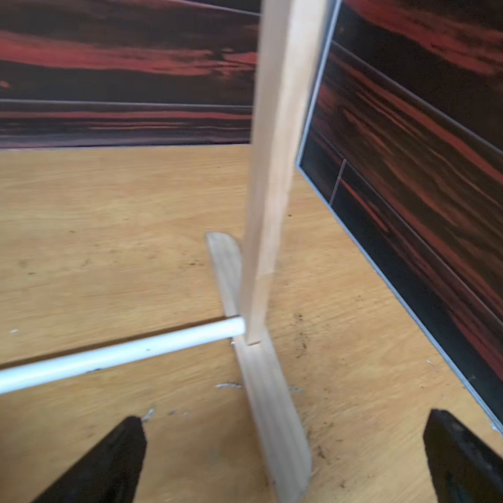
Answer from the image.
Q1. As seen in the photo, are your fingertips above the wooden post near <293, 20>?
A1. no

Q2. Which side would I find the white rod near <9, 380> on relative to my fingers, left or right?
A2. left

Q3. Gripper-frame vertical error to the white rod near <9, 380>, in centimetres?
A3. down by 5.0

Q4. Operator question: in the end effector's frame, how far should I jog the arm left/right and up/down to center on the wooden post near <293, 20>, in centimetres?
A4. right by 0.4 and up by 11.2

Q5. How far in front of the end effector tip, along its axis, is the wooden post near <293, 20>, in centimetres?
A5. 6.2

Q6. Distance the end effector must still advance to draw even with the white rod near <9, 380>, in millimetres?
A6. 65

